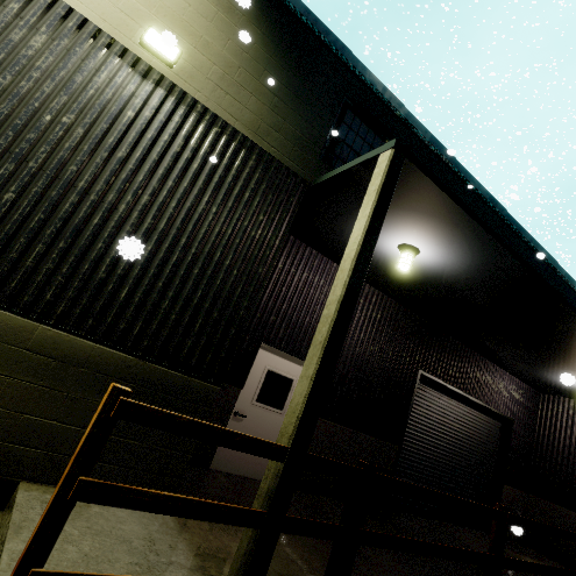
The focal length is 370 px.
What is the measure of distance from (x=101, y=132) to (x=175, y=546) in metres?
4.72

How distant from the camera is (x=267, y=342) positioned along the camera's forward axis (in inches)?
309

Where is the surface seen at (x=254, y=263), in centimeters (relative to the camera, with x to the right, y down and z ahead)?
(-48, -38, 563)

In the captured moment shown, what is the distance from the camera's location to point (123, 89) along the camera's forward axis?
4832 millimetres

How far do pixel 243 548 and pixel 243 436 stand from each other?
100cm

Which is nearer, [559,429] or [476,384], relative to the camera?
[476,384]

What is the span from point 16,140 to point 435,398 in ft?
36.0

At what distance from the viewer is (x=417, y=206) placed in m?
5.38

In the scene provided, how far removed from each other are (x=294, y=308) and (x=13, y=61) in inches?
233

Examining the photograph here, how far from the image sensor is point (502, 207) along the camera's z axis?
8.80m

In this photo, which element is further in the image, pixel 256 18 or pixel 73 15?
pixel 256 18

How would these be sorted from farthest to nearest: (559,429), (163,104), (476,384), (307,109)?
(559,429) → (476,384) → (307,109) → (163,104)

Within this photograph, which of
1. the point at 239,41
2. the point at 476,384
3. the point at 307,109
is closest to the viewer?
the point at 239,41

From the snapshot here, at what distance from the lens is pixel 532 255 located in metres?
9.69

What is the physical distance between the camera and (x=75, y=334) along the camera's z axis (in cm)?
447

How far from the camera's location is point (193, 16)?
5.30 meters

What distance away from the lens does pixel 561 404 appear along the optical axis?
40.9 ft

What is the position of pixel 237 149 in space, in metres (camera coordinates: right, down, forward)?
(-0.73, -2.09, 5.57)

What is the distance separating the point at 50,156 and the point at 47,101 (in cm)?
64

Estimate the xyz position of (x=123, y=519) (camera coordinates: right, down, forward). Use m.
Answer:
(-1.69, 2.41, 4.22)

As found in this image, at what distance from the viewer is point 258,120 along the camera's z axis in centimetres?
575

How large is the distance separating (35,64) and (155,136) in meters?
1.40

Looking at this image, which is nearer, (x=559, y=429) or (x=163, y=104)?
(x=163, y=104)
